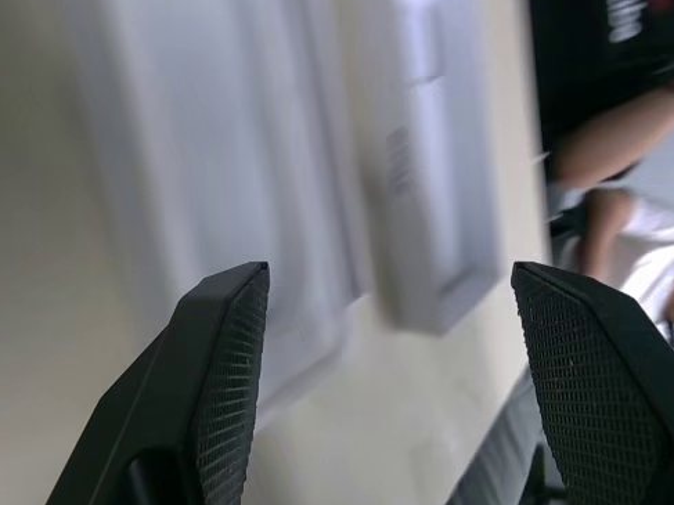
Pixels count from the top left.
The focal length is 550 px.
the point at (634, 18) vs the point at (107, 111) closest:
The point at (107, 111).
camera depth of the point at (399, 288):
26.6cm.
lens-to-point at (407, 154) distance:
24.2cm.
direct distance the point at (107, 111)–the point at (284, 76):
7.4cm.
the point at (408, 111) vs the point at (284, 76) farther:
The point at (408, 111).
